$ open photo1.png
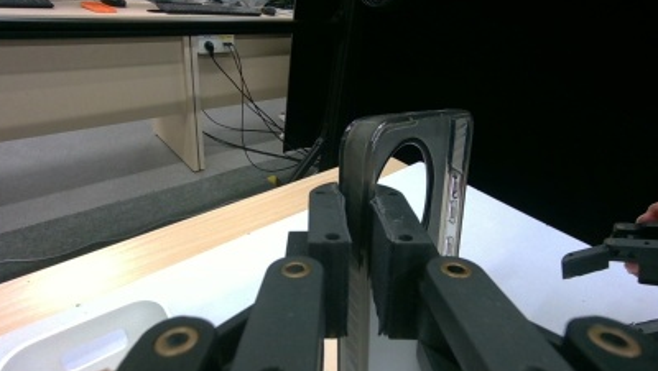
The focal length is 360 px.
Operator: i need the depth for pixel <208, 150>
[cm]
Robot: 207 centimeters.
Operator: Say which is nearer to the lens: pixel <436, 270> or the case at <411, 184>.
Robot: Pixel <436, 270>.
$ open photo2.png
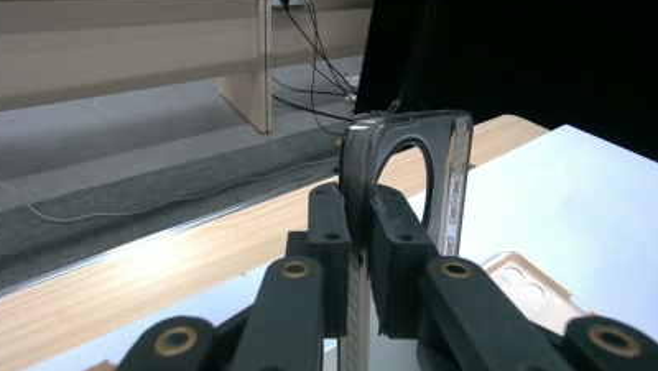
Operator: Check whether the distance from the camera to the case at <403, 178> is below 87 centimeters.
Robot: Yes.
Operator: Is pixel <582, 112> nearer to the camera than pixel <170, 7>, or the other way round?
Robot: Pixel <582, 112>.
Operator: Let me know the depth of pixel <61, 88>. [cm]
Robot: 123 centimeters.
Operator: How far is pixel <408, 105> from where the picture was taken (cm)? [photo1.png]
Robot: 135 centimeters.
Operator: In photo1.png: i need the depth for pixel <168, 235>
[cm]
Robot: 48 centimeters.
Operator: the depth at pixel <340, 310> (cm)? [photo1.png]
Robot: 8 centimeters.
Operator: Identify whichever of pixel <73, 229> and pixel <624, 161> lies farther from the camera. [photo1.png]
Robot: Pixel <73, 229>.
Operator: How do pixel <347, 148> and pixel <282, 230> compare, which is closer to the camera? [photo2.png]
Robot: Pixel <347, 148>.
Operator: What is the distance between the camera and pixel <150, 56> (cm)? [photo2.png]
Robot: 134 centimeters.
